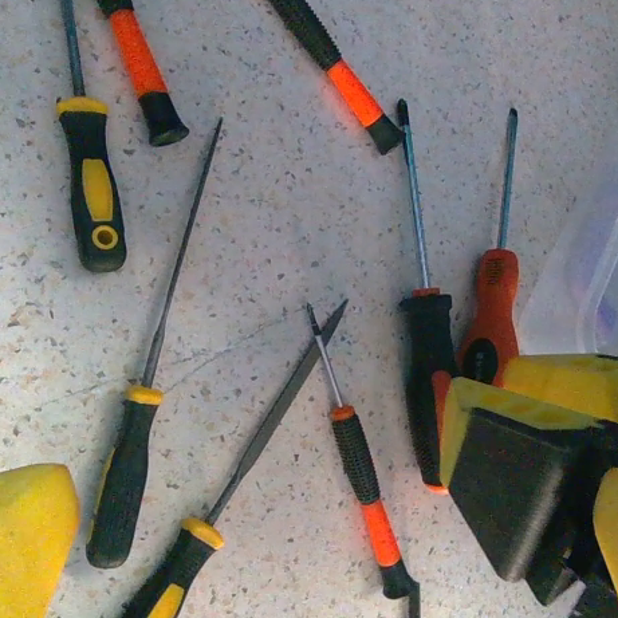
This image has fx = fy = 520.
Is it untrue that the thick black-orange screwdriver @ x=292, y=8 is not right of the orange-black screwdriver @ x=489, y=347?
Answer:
no
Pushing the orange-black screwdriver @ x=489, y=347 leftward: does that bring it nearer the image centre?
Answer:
yes
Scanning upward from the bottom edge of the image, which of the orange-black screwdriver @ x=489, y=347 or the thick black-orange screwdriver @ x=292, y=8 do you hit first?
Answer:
the orange-black screwdriver
